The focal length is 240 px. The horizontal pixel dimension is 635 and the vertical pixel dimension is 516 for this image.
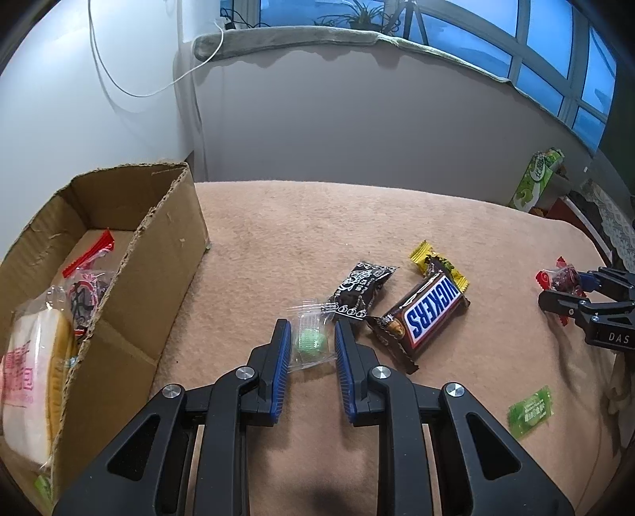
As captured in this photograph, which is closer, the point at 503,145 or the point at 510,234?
the point at 510,234

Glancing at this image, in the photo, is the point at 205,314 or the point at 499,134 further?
the point at 499,134

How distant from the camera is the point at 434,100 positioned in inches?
18.38

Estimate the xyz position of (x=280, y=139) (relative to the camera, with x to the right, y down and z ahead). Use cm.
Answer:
(-8.6, -32.4, 57.3)

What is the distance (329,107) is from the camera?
0.507 m

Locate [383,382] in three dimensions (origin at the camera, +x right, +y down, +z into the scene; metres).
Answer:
(0.024, 0.040, 0.073)

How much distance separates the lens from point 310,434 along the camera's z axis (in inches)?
3.75

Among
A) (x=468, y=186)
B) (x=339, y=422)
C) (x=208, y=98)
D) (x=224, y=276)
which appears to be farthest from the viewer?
(x=468, y=186)

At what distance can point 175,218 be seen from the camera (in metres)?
0.113

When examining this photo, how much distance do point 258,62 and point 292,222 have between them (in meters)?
0.499

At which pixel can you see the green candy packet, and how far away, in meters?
[312,341], 0.117 meters

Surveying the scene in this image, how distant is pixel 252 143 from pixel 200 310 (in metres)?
0.570

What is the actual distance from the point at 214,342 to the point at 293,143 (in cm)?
58.3

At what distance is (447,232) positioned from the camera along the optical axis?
0.627 ft

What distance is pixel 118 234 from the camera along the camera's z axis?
0.166m

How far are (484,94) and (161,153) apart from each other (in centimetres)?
83.3

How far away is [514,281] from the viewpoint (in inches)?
6.31

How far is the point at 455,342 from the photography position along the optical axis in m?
0.128

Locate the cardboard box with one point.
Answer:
(175, 238)
